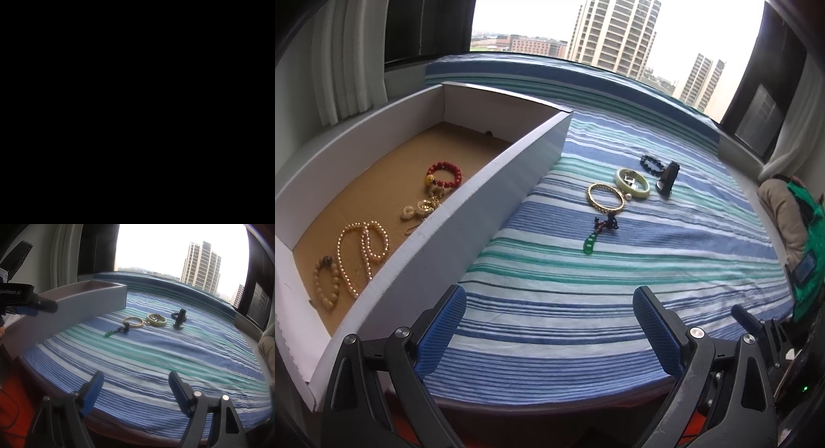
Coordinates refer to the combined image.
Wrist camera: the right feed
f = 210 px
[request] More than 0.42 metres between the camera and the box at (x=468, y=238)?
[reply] no
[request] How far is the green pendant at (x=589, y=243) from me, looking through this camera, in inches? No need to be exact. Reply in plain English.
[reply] The distance from the camera to the green pendant at (x=589, y=243) is 11 inches.
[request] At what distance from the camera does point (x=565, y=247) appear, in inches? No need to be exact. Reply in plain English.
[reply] From the lens, point (x=565, y=247) is about 10 inches away.
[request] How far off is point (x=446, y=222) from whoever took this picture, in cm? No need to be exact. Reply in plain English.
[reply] The estimated depth of point (x=446, y=222) from the camera is 14 centimetres.
